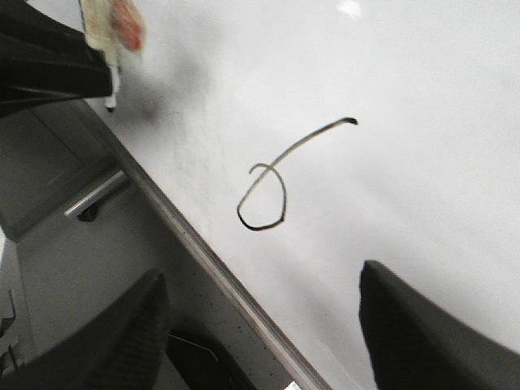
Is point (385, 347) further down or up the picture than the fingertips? down
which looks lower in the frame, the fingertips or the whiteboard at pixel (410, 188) the fingertips
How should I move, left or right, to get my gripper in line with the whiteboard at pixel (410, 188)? right
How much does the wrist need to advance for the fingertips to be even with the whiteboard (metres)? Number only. 0.090
